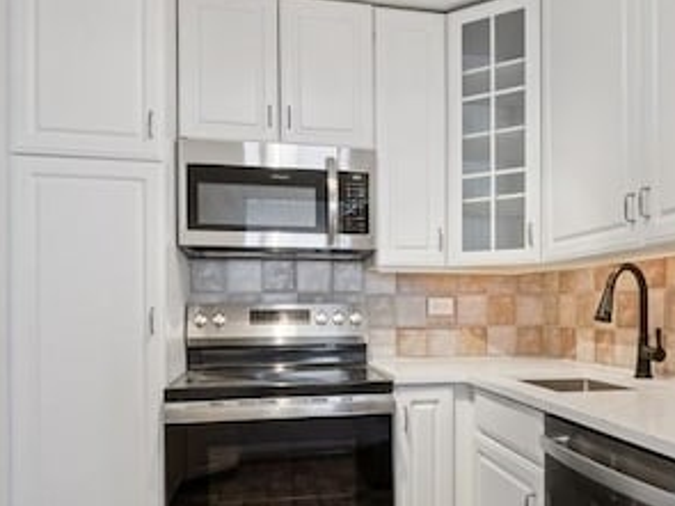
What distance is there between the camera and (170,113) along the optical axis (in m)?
2.22

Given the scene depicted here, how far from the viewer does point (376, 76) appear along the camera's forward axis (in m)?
2.47

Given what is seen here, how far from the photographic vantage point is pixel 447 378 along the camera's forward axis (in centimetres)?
214

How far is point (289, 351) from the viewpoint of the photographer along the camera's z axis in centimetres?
251

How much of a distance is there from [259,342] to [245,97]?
3.19 ft

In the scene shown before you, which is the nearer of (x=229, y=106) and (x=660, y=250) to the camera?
(x=660, y=250)

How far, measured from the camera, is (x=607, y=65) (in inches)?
71.9

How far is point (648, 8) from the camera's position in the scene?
1.61 metres

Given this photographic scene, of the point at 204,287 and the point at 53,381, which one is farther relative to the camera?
the point at 204,287

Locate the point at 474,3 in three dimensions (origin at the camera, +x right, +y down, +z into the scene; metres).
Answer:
(0.57, -1.00, 2.49)

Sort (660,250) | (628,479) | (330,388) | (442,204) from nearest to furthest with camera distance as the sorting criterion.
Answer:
(628,479), (660,250), (330,388), (442,204)

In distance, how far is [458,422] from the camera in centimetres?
214

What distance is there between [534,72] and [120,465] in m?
2.04

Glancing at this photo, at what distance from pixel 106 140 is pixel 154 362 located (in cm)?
73

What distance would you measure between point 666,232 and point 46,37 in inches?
76.4

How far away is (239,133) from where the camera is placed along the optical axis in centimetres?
236

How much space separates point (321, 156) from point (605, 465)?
4.99 feet

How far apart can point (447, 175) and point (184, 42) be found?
3.69 ft

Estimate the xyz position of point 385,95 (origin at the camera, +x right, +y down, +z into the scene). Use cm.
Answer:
(21, -63, 247)

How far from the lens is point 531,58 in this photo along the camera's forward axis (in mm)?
2317

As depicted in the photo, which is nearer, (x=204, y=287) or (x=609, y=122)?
(x=609, y=122)

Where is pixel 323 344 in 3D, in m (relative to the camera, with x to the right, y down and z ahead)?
(-0.05, 0.40, 2.55)

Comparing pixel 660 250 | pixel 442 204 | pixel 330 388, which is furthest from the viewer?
pixel 442 204
